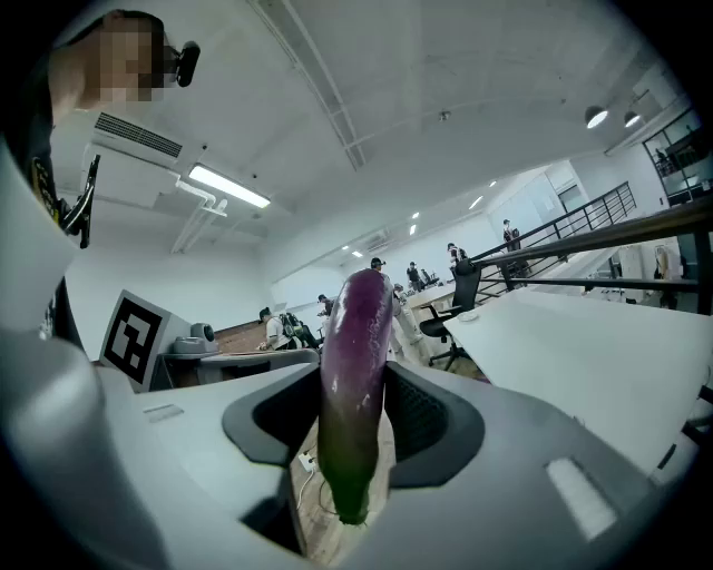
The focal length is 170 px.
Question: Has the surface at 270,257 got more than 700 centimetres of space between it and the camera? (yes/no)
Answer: no

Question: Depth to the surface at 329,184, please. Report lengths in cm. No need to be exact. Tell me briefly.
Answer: Close to 313 centimetres.

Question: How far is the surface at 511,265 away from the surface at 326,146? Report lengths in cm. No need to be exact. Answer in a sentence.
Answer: It's about 406 centimetres.

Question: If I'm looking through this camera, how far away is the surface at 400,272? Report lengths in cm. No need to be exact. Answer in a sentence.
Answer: It's 674 centimetres away.

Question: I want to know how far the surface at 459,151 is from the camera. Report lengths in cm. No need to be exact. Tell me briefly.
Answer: About 244 centimetres.

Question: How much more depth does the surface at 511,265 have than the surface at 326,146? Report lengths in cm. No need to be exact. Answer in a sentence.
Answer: The surface at 511,265 sits 47 centimetres further back.

